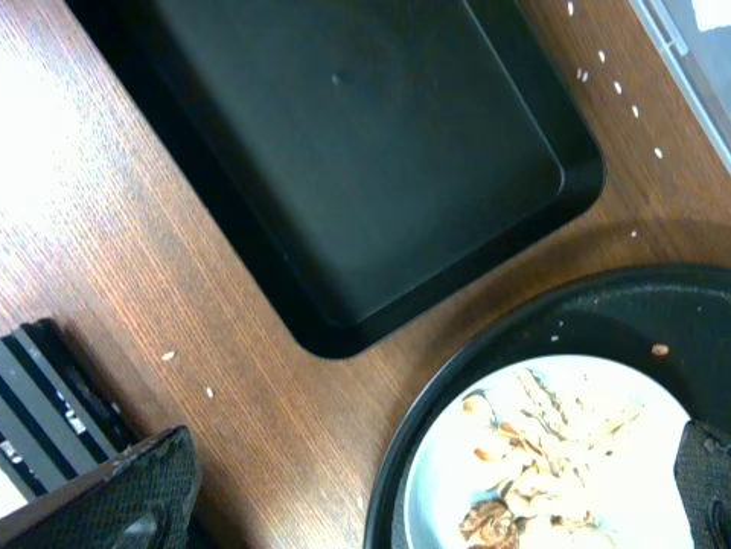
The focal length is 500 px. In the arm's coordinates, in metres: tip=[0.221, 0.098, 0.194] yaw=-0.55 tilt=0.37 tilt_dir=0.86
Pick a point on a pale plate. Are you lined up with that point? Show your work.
Pale plate: pixel (638, 510)
Spot straight below the gripper: (420, 305)
Offset right in the image ≈ 0.140 m
Offset up in the image ≈ -0.135 m
Image right, in the arm's axes = (cos(yaw), sin(yaw)) = (cos(-0.55), sin(-0.55)) = (0.853, -0.523)
Image up, in the arm's axes = (-sin(yaw), cos(yaw)) = (0.523, 0.853)
Move = offset right * image right + offset up * image up = 0.140 * (0.853, -0.523) + (-0.135) * (0.523, 0.853) = (0.049, -0.188) m
Target = tip + move = (0.221, 0.098) + (0.049, -0.188) = (0.270, -0.090) m
Distance to move = sqrt(0.049^2 + (-0.188)^2) = 0.194 m
Lined up (within 0.02 m)? 0.194 >= 0.02, so no
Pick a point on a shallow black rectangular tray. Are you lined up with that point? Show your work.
Shallow black rectangular tray: pixel (367, 122)
Spot straight below the gripper: (420, 305)
Offset right in the image ≈ -0.030 m
Offset up in the image ≈ 0.105 m
Image right, in the arm's axes = (cos(yaw), sin(yaw)) = (cos(-0.55), sin(-0.55)) = (0.853, -0.523)
Image up, in the arm's axes = (-sin(yaw), cos(yaw)) = (0.523, 0.853)
Move = offset right * image right + offset up * image up = -0.030 * (0.853, -0.523) + 0.105 * (0.523, 0.853) = (0.029, 0.105) m
Target = tip + move = (0.221, 0.098) + (0.029, 0.105) = (0.250, 0.203) m
Distance to move = sqrt(0.029^2 + 0.105^2) = 0.109 m
Lined up (within 0.02 m)? 0.109 >= 0.02, so no
